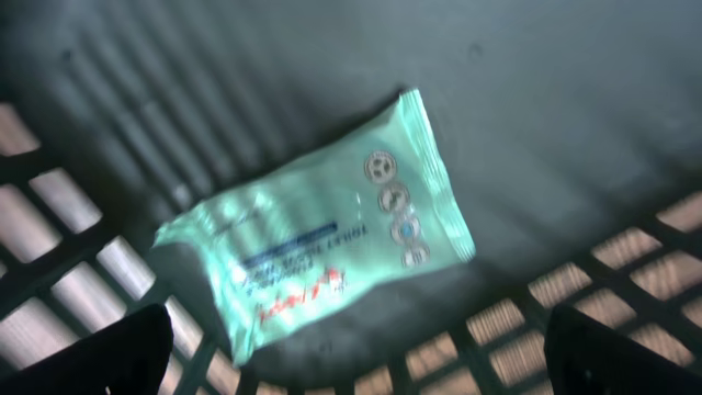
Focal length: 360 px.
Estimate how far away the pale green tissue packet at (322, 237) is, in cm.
16.6
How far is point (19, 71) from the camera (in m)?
0.150
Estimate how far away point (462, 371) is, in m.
0.160
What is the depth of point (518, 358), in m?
0.152
